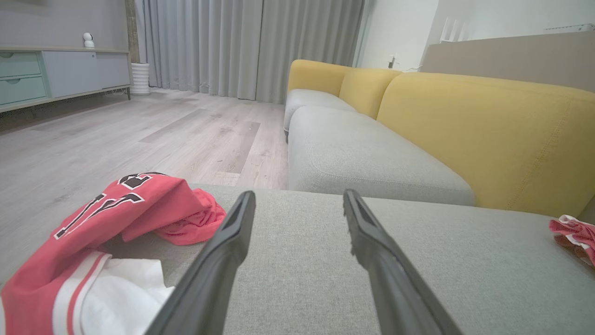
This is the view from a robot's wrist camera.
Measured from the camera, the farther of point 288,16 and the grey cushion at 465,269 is point 288,16.
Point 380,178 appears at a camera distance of 666 millimeters.
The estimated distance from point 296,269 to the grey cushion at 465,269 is 229 millimeters.
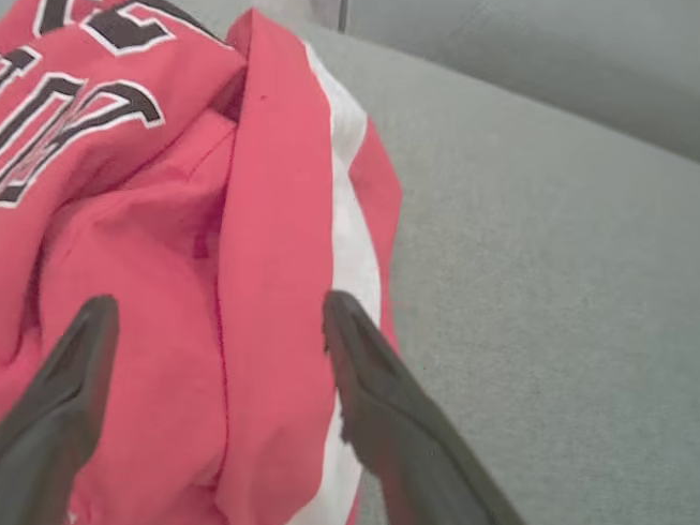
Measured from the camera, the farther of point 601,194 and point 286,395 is point 601,194.
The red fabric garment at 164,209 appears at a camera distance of 165 millimeters.
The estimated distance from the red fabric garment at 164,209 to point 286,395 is 72 millimeters.
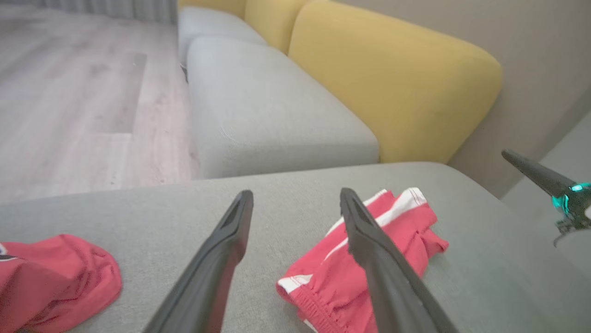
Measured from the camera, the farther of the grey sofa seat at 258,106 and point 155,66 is point 155,66.
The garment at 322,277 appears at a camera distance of 220 millimeters.
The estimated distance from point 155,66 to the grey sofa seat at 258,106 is 1459 millimeters.
